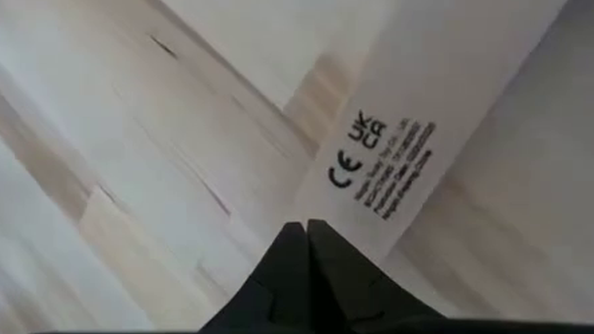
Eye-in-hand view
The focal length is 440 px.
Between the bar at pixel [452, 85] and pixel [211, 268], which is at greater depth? pixel [211, 268]
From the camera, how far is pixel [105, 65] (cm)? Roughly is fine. 18 centimetres
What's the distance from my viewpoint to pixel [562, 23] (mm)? 101 millimetres
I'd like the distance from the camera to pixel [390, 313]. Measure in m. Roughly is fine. 0.06 metres
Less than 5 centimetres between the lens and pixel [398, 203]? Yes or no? no
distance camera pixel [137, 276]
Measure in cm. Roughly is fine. 20 centimetres
